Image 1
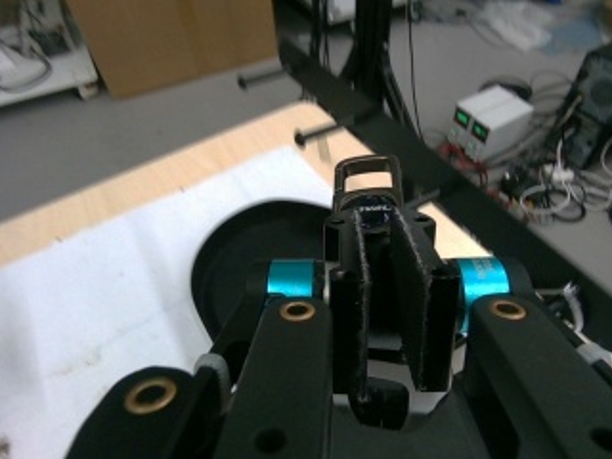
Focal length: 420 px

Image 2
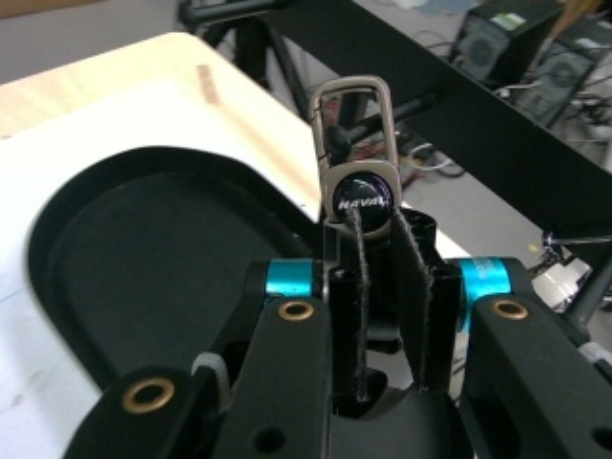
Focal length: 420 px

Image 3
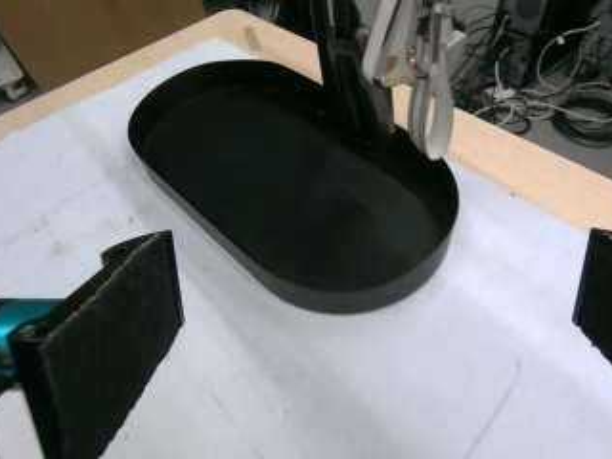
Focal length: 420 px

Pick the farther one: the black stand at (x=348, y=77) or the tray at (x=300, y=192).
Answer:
the tray
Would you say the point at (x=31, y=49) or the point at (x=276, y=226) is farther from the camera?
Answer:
the point at (x=31, y=49)
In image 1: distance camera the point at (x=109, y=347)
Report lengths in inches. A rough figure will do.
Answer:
approximately 14 inches
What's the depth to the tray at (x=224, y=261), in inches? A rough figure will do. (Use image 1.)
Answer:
approximately 15 inches
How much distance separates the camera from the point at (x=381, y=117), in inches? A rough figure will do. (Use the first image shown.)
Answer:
approximately 8 inches
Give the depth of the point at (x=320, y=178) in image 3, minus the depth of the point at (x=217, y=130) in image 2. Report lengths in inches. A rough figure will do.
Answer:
-2 inches
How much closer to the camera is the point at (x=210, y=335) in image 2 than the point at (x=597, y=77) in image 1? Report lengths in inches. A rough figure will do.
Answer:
35 inches
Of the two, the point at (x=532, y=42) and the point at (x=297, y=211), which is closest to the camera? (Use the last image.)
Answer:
the point at (x=297, y=211)
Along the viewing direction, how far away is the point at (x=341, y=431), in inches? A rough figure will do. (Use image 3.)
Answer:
approximately 8 inches
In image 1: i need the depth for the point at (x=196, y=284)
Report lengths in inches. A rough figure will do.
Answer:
approximately 14 inches
